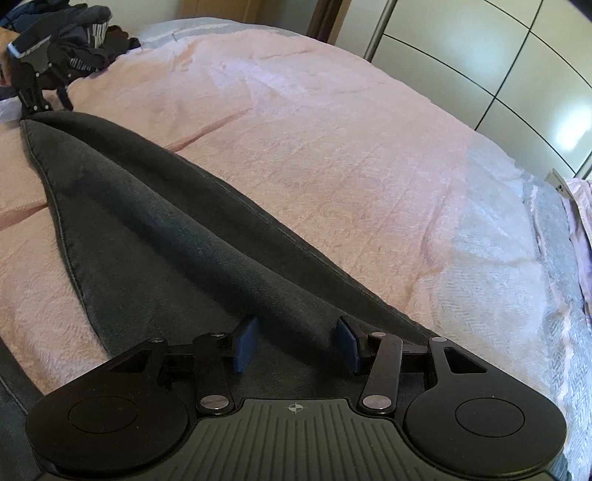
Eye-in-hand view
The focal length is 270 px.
As for the grey blanket located at (499, 266) and the white wardrobe located at (481, 63), the farther away is the white wardrobe.
From the viewpoint of this photo, the spot at pixel (376, 271) is 24.6 cm away.
Along the camera's viewing axis, the jeans located at (177, 236) is 14.6 cm out.
When the spot at pixel (442, 272) and the spot at pixel (92, 413) are compared by camera distance, the farther is the spot at pixel (442, 272).
